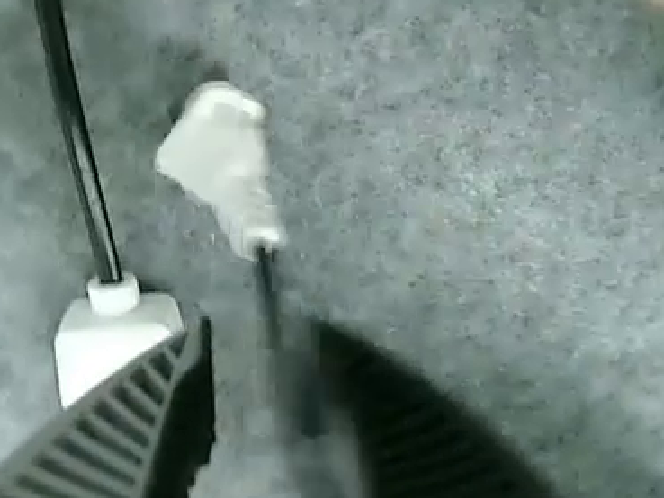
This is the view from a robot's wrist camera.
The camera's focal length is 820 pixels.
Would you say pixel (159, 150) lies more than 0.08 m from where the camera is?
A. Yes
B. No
A
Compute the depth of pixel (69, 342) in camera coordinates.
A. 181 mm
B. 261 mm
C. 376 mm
A
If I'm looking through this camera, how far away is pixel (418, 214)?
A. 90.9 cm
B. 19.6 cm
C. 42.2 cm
B
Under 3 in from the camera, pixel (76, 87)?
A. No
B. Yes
A
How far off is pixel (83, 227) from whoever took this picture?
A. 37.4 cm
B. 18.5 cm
B
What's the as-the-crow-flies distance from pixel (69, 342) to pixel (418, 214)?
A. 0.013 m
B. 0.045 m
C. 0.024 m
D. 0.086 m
D
